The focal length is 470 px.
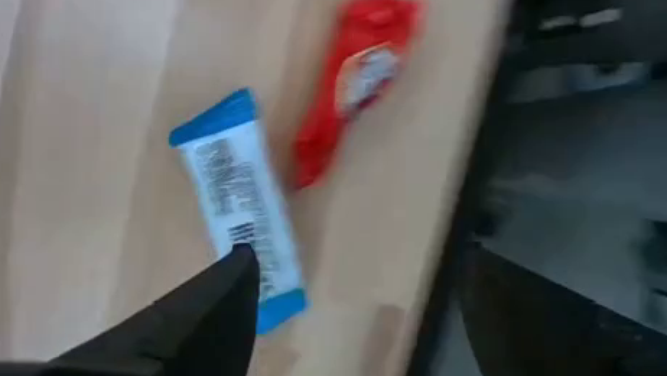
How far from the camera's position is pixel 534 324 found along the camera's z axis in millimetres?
76

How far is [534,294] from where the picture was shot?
80 mm

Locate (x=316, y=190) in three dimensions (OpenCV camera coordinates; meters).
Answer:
(-0.007, 0.001, 0.203)

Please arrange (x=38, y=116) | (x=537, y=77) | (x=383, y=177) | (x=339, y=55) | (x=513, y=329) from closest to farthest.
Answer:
(x=513, y=329)
(x=38, y=116)
(x=339, y=55)
(x=383, y=177)
(x=537, y=77)

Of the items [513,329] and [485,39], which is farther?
[485,39]

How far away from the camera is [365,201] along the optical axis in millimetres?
215

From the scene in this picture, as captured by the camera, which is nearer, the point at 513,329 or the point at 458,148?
the point at 513,329

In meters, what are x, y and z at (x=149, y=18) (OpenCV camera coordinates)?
(-0.066, -0.060, 0.163)

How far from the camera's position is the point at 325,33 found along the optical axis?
0.192m

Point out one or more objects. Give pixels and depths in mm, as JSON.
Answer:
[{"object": "blue-white candy", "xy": [237, 230], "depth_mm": 182}]

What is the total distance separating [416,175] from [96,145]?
13.8 centimetres

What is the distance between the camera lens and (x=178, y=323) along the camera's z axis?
68 millimetres

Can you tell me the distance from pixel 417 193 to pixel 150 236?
122mm

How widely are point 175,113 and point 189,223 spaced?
43 millimetres

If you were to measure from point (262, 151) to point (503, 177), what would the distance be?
134 mm

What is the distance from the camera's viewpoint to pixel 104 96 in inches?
6.36

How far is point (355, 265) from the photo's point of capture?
8.61 inches

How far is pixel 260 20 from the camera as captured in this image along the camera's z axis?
0.180m
